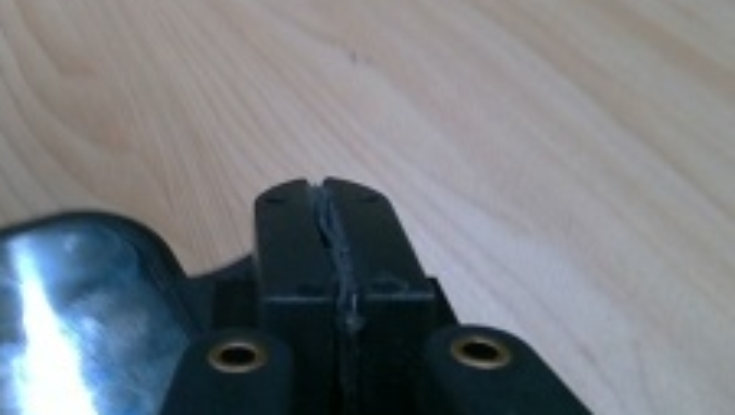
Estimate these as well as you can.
distance from camera to pixel 4,197?
[A] 17.7 inches
[B] 10.1 inches
B
Checking: how far is pixel 354,191 from pixel 694,132?
[A] 7.5 inches
[B] 16.3 inches
[C] 35.8 inches
[D] 3.4 inches
A
What's the camera depth reading for pixel 187,70?
[A] 5.9 inches
[B] 1.5 inches
[C] 3.0 inches
[D] 11.6 inches
D
Which is closest to the camera between pixel 311,178 and pixel 354,191?
[A] pixel 311,178
[B] pixel 354,191
B
In this picture, how far from the camera is pixel 292,191?
[A] 9.0 inches
[B] 4.5 inches
B
Between pixel 694,181 and pixel 311,178, what's the distance?
[A] 1.1 inches
[B] 10.6 inches
[C] 4.9 inches
[D] 2.3 inches
C
Pixel 694,132 is how far from the camera?
[A] 5.2 inches
[B] 10.3 inches
B
distance camera pixel 694,181
[A] 9.8 inches
[B] 5.8 inches
A
